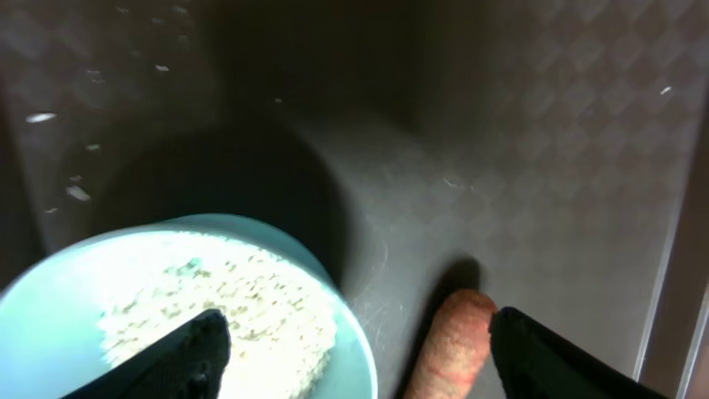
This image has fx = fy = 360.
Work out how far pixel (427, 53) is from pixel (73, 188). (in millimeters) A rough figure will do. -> 143
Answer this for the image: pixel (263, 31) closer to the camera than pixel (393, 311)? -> Yes
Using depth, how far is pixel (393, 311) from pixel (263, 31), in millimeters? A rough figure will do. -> 127
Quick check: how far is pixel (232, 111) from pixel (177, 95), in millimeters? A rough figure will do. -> 20
